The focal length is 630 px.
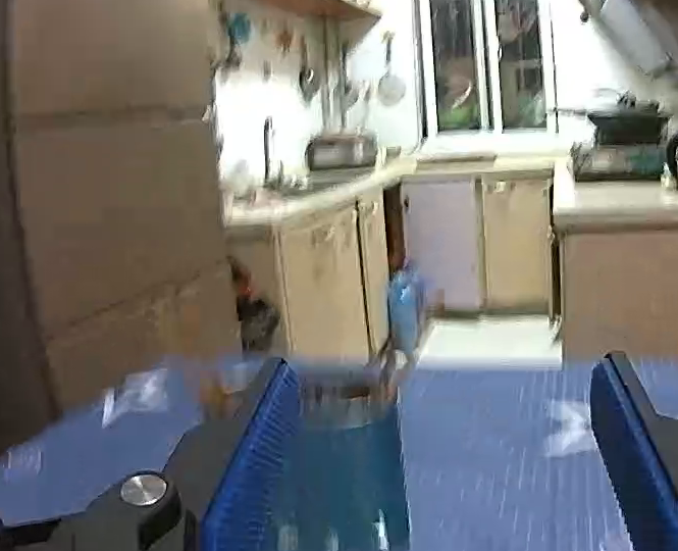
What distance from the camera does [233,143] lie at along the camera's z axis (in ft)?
8.643

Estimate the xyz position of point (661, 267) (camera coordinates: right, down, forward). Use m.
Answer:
(0.823, -0.005, 1.468)

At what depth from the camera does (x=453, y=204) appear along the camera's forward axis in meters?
3.057

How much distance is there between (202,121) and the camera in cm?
133.2

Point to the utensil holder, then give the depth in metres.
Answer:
(349, 465), 0.440 metres

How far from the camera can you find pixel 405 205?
3.151 meters

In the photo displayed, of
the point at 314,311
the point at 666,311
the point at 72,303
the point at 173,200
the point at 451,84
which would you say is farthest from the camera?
the point at 451,84

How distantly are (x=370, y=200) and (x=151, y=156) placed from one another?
5.140 ft

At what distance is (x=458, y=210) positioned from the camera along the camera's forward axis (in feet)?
10.017

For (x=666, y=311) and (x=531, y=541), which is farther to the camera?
(x=666, y=311)

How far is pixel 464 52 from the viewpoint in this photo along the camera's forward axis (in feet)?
11.239

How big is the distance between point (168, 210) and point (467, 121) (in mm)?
2631

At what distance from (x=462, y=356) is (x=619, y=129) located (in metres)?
1.229

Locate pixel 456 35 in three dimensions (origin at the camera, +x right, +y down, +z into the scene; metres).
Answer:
(0.659, -1.389, 3.411)

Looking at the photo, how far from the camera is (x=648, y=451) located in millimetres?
86

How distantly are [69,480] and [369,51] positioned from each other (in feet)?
10.639

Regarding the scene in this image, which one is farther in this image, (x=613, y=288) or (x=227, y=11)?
(x=227, y=11)

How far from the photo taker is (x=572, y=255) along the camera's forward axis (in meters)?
1.545

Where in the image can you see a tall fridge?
[79,78]
